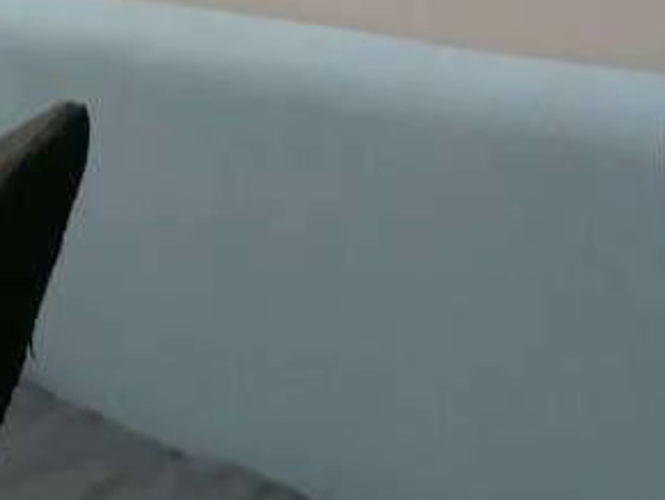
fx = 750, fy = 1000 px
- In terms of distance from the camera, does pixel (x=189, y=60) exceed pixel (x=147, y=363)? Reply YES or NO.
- NO
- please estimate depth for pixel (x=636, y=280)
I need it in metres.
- 0.650 m
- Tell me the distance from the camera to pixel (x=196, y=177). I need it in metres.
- 0.811 m
